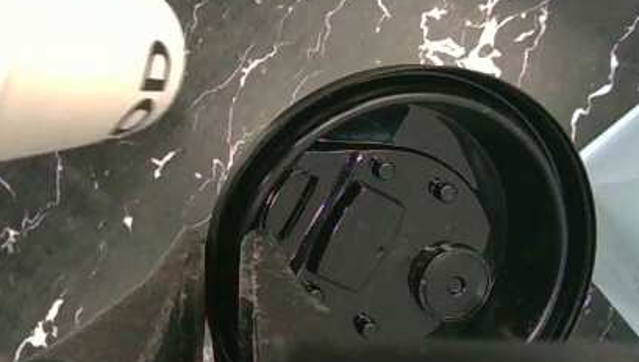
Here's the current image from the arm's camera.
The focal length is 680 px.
Is the spot at pixel (316,261) more remote from the camera than the spot at pixel (133,10)? Answer: No.
Is the spot at pixel (285,24) more remote from the camera than the spot at pixel (510,233)? Answer: Yes.
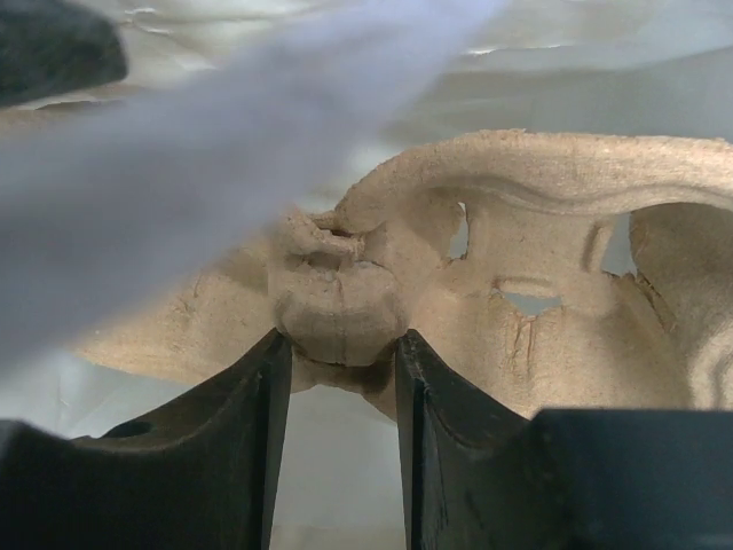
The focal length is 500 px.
Is the spot at pixel (698,465) more remote from the camera than the spot at pixel (104,273)? Answer: No.
Is the spot at pixel (624,291) more remote from the camera than the spot at pixel (314,240)? Answer: Yes.
